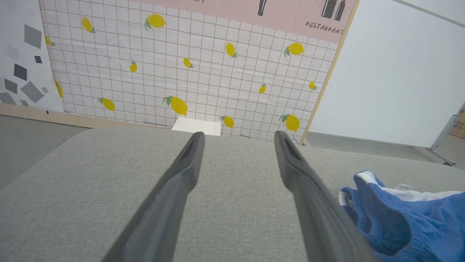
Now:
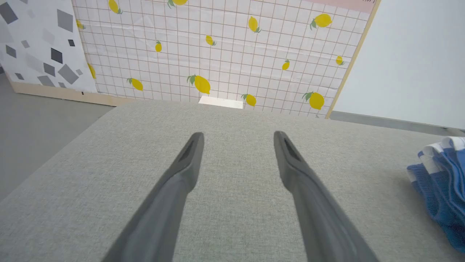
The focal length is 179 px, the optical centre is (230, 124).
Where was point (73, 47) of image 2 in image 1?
[40, 63]
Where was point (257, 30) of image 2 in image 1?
[234, 55]
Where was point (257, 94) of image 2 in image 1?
[235, 115]
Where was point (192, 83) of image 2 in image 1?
[168, 104]
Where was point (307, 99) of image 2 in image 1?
[284, 121]
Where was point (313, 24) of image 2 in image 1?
[287, 52]
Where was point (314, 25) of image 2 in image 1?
[287, 53]
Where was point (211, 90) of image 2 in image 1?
[188, 112]
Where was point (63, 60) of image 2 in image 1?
[27, 77]
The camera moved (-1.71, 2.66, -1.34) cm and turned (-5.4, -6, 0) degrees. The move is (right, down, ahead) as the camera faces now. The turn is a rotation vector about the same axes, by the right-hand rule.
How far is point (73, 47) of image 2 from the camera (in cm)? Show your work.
Same point in image 1: (40, 63)
Lens distortion: too large to triangulate
Estimated depth ≈ 83.9 cm
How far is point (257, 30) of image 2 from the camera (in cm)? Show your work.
Same point in image 1: (234, 55)
Lens distortion: small
With the camera's turn undone = (234, 55) rotated by (5.4, 6, 0) degrees = (253, 34)
Disparity in x = 253 - 257 = -4 px, too small to triangulate
Estimated depth ≈ 76.5 cm
